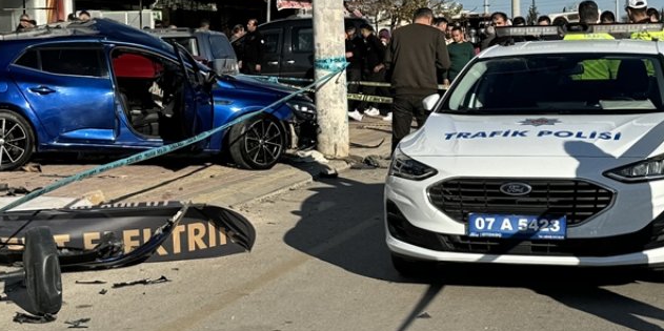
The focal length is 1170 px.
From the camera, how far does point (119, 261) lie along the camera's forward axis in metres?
8.26

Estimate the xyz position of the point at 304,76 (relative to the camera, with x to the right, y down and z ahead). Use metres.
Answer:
(-0.50, -1.63, 21.22)

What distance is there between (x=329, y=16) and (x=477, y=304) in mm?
7648

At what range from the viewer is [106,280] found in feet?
26.3

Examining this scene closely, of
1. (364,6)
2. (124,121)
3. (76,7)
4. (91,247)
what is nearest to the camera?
(91,247)

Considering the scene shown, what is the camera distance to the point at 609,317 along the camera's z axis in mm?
6779

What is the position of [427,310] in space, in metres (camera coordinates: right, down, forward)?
(0.56, 0.86, 7.00)

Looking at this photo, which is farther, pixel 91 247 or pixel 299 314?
pixel 91 247

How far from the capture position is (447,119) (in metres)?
8.24

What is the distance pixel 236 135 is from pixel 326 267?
5118 mm

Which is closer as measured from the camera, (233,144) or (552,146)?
(552,146)

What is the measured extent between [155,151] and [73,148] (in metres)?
3.47

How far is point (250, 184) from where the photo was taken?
12.4m

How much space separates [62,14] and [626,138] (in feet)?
89.3

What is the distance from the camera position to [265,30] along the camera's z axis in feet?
71.8

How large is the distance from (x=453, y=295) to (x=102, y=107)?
22.3 ft

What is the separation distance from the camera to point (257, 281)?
314 inches

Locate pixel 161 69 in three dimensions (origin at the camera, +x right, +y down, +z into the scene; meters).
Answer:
(-2.15, -1.21, 14.69)

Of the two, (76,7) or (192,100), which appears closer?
(192,100)

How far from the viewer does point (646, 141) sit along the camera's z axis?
7.35 metres

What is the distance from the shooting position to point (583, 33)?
45.4 feet

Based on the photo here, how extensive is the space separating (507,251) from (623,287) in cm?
98

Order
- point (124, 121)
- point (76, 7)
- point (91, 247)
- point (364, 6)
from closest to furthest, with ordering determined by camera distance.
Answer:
point (91, 247), point (124, 121), point (76, 7), point (364, 6)
